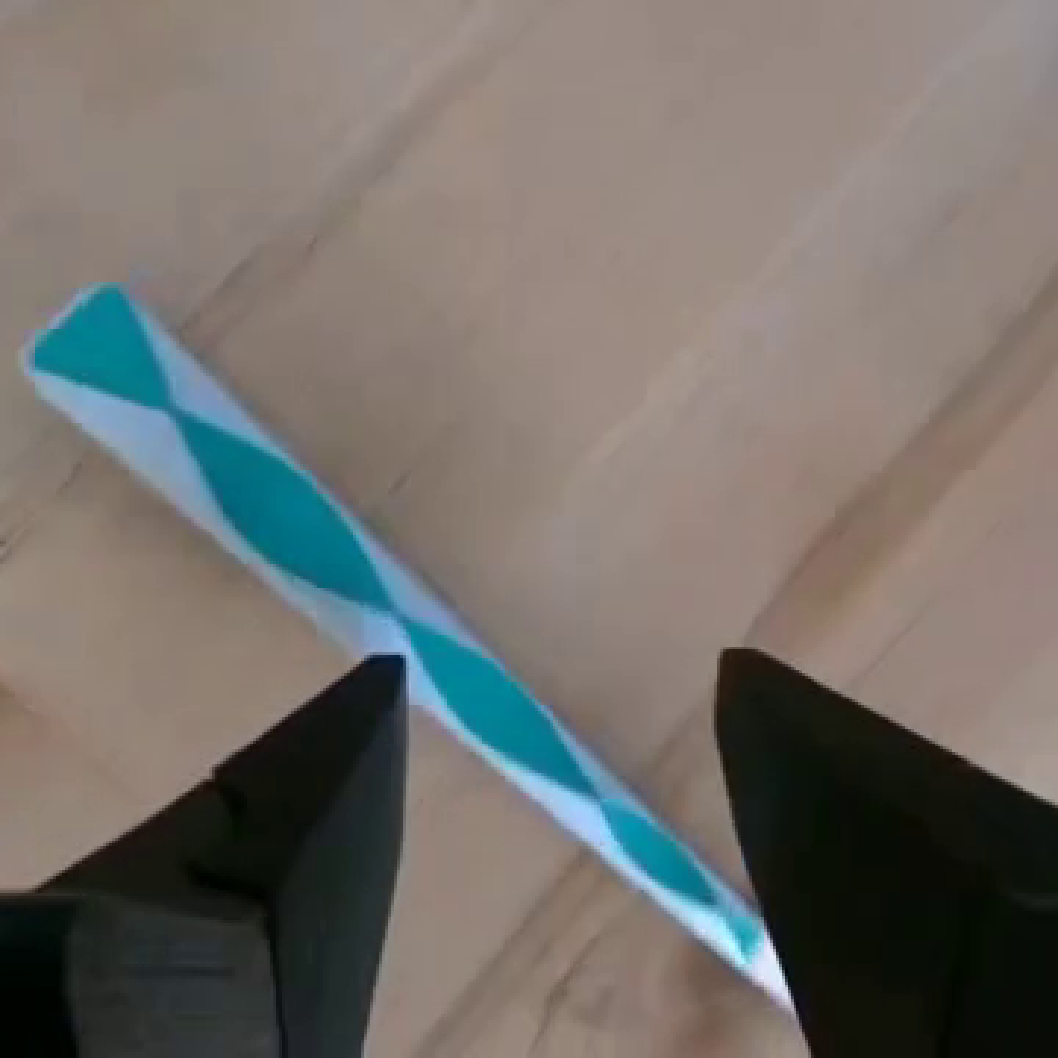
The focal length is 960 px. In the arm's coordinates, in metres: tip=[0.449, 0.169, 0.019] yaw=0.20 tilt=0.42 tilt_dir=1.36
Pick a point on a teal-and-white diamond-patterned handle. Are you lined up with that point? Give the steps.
Teal-and-white diamond-patterned handle: at (374, 601)
Spot straight below the gripper: (531, 672)
Error right in the picture: about -0.021 m
Error up in the picture: about 0.009 m
Picture right, in the arm's axes = (cos(yaw), sin(yaw)) = (cos(0.20), sin(0.20)) = (0.980, 0.199)
Picture up, in the arm's axes = (-sin(yaw), cos(yaw)) = (-0.199, 0.980)
Move = error right * picture right + error up * picture up = -0.021 * (0.980, 0.199) + 0.009 * (-0.199, 0.980) = (-0.022, 0.005) m
New position = tip + move = (0.449, 0.169) + (-0.022, 0.005) = (0.427, 0.174) m
Length of the move = sqrt((-0.022)^2 + 0.005^2) = 0.023 m
Lined up (within 0.02 m)? 0.023 >= 0.02, so no
